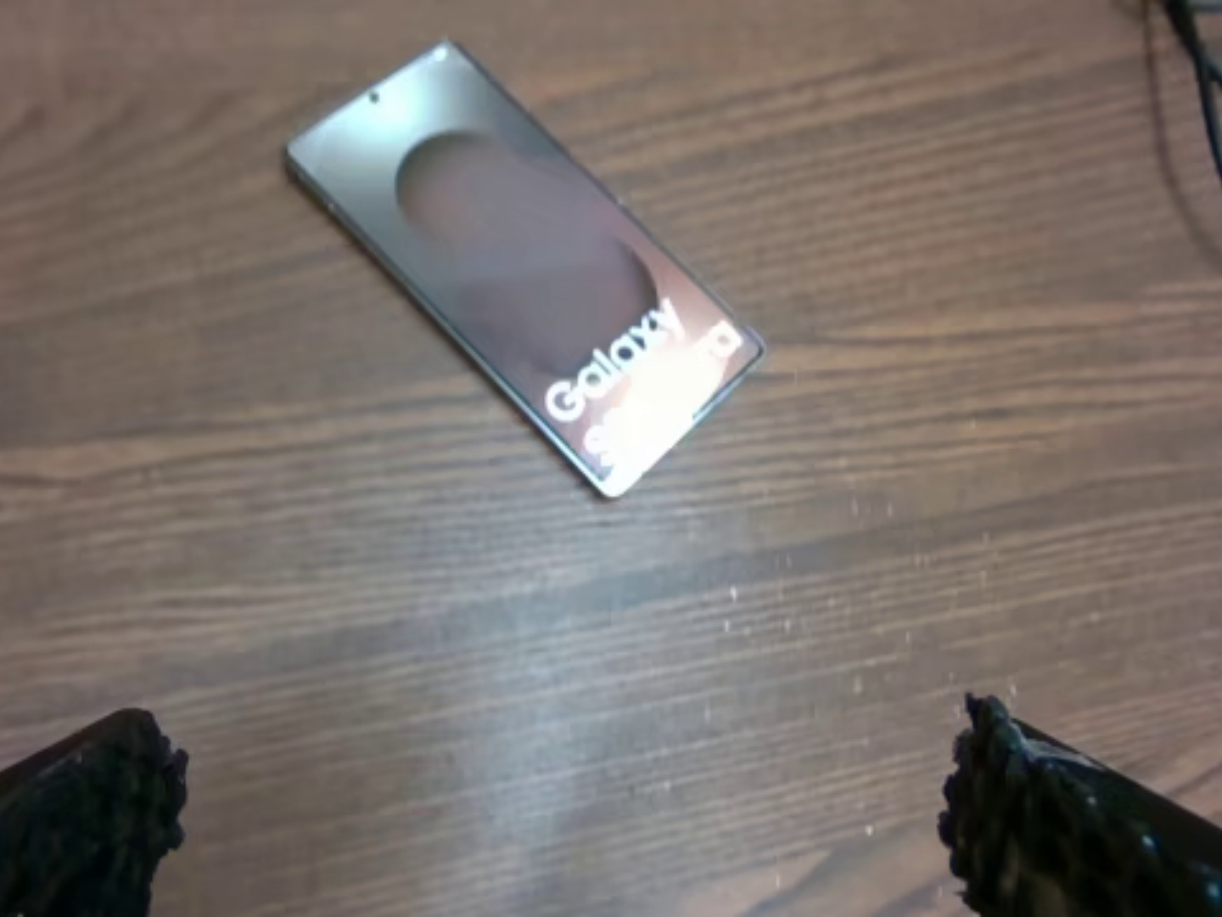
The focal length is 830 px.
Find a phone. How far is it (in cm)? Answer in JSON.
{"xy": [602, 334], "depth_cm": 27.6}
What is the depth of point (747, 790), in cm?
24.8
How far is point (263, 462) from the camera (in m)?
0.254
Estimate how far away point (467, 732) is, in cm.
24.0
